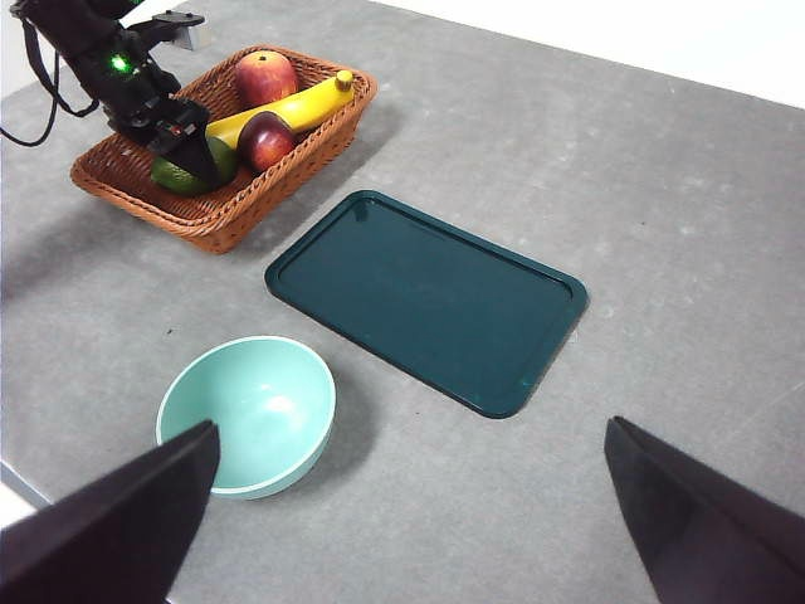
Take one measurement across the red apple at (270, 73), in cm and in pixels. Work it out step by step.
Physical size ≈ 7.1 cm
Edges: (235, 86), (293, 66)
Size in pixels = √((293 − 235)² + (86 − 66)²) = 61 px
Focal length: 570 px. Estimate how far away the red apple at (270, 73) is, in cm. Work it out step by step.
Depth = focal length × physical size / size in pixels = 570 × 7.1 / 61 = 66.3 cm
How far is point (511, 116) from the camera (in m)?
0.69
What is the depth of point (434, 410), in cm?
44.5
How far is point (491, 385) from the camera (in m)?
0.45
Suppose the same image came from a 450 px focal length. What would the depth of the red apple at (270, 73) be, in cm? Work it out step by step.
Depth = focal length × physical size / size in pixels = 450 × 7.1 / 61 = 52.4 cm
